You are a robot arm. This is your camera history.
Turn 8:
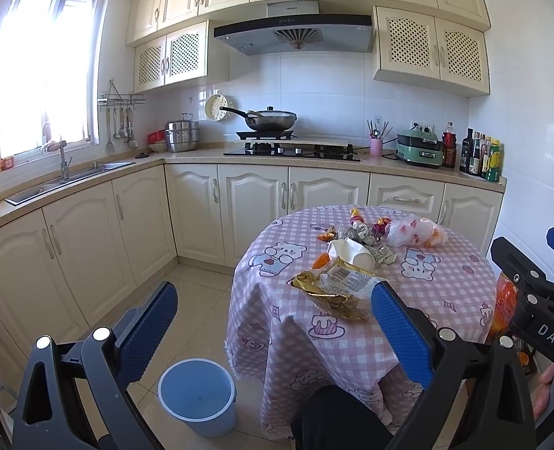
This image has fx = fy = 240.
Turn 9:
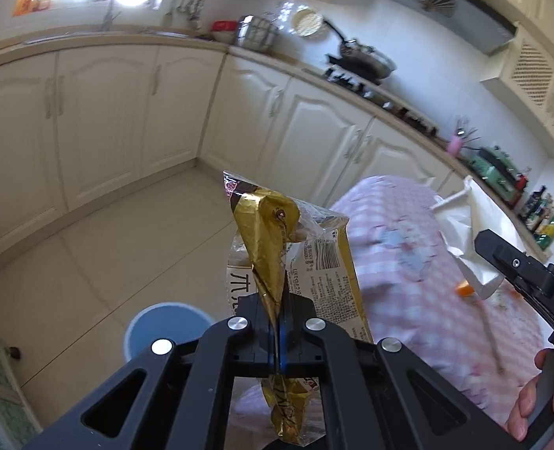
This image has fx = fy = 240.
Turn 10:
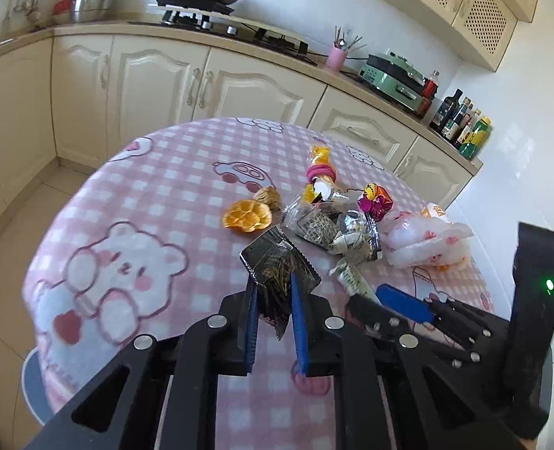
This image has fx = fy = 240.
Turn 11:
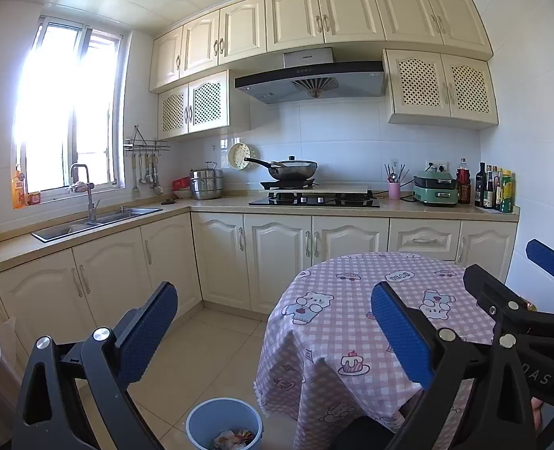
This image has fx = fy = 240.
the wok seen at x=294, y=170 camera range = 145.6 cm
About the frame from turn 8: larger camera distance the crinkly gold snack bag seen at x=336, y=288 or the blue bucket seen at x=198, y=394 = The blue bucket
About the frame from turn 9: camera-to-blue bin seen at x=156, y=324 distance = 55.7 cm
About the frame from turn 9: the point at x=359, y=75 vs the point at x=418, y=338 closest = The point at x=418, y=338
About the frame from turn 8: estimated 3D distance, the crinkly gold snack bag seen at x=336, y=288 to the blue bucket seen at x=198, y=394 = 77.6 cm
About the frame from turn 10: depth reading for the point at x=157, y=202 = 18.2 cm
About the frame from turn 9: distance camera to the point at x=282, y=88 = 98.0 cm
